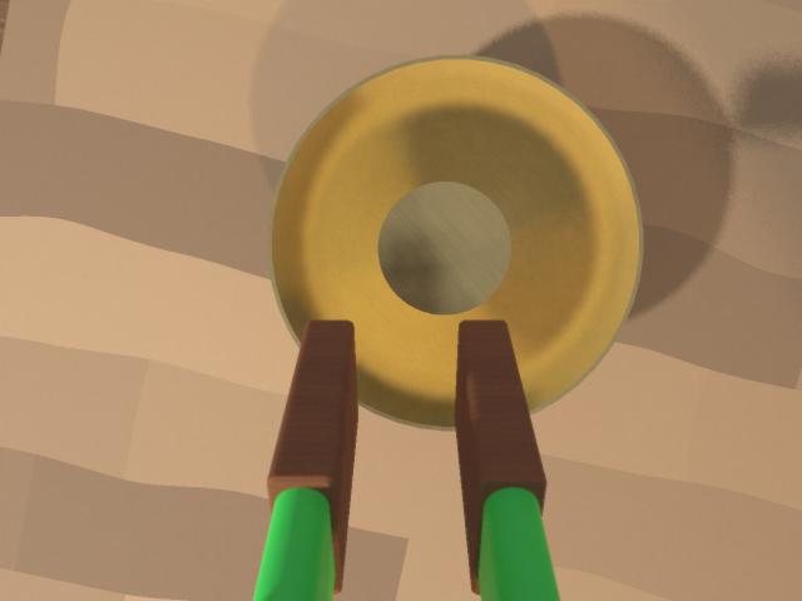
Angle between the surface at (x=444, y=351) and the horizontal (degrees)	48°
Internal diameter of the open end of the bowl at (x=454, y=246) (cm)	13.0 centimeters
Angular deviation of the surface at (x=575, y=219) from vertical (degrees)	34°
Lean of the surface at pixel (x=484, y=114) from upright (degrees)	30°
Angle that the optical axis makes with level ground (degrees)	86°
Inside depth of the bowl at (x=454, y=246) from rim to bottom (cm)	6.7 centimeters
